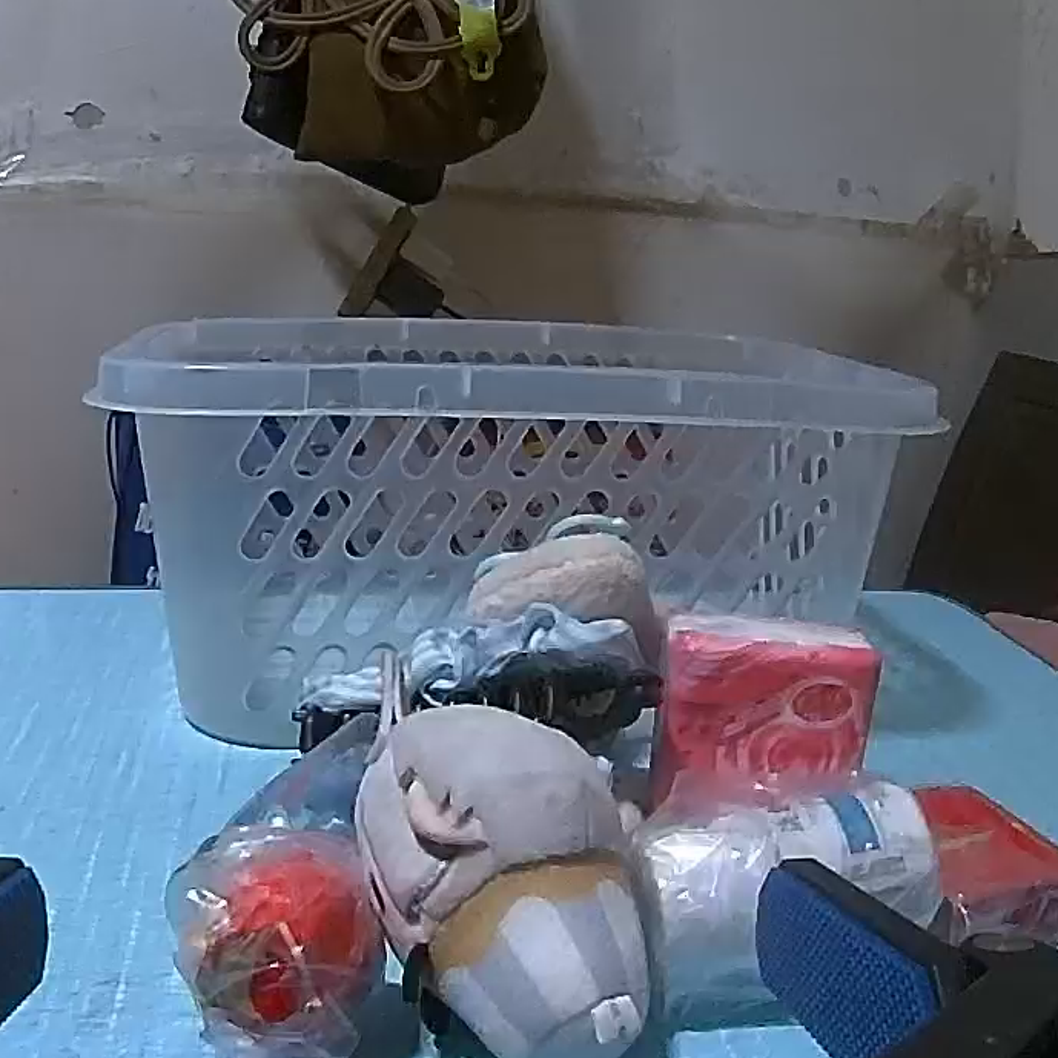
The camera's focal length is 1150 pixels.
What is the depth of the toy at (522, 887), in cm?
22.4
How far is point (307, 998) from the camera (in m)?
0.200
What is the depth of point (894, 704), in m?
0.408
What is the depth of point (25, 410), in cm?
112.5
